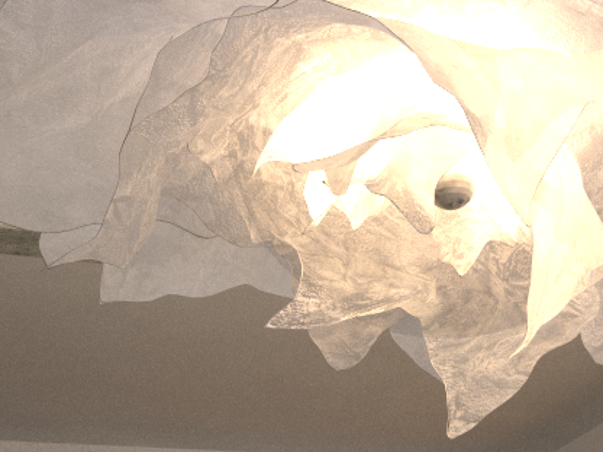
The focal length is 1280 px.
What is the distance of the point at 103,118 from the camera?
146 cm

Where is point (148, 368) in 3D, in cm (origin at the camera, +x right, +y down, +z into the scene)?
(-57, 54, 489)

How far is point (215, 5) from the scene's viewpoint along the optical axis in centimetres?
121

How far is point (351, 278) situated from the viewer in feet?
5.01

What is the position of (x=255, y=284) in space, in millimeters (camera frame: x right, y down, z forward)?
(-64, 84, 1857)

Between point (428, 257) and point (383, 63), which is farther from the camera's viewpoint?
point (428, 257)

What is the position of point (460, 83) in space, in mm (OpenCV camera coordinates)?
(148, -133, 1190)

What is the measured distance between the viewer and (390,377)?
5.10m

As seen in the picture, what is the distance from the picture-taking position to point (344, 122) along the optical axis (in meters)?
1.36

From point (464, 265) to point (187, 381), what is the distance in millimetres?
3616

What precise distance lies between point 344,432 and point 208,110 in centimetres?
451

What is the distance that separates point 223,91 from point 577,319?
0.53 meters

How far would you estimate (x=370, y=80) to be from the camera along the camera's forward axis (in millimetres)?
1325

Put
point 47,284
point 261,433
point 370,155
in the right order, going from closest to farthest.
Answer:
point 370,155 → point 47,284 → point 261,433

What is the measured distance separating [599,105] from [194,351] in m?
3.42

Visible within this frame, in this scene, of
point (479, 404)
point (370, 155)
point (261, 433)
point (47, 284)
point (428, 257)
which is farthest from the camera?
point (261, 433)

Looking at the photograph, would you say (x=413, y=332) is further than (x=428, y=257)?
Yes

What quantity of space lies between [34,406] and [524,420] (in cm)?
211

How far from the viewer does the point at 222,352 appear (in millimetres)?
4778

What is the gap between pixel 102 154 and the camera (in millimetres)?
1499

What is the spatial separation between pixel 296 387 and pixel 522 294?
142 inches

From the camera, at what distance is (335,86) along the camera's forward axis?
138 cm

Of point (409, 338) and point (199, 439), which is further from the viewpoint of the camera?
point (199, 439)
